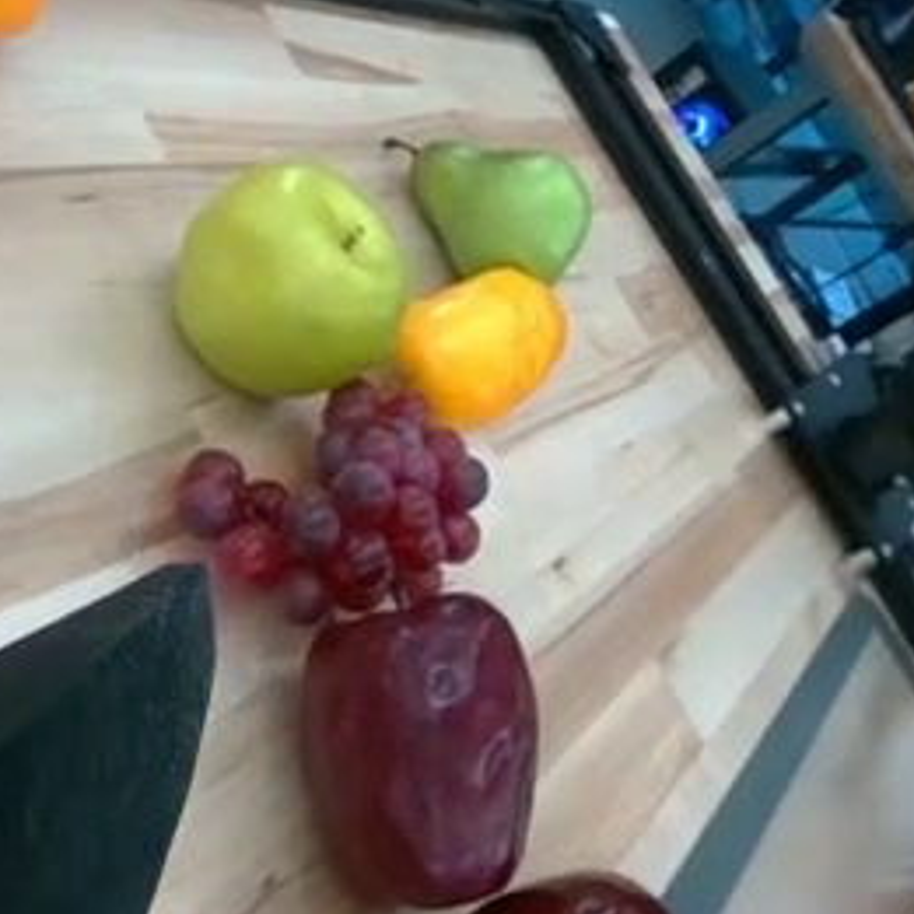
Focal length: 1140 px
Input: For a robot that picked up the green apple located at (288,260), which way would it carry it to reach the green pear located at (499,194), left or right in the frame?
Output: Right.
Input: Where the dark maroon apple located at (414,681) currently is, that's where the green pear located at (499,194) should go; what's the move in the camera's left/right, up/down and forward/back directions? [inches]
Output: Left: 0.9 in / down: 6.7 in / back: 8.4 in.
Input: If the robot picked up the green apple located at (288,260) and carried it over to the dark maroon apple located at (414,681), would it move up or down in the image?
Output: Down.
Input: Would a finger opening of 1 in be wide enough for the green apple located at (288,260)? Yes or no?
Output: No.
